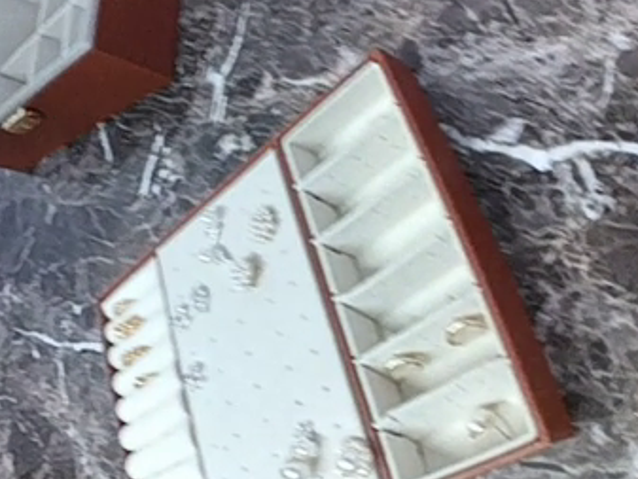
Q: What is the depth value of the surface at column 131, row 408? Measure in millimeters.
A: 310 mm.
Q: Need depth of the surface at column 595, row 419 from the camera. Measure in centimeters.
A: 18.4 cm.
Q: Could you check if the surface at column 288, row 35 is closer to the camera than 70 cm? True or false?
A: True.
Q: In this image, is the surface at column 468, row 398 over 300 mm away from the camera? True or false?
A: False.
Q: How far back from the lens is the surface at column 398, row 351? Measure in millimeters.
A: 216 mm.
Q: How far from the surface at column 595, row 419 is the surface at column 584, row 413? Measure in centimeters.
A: 0.4 cm.
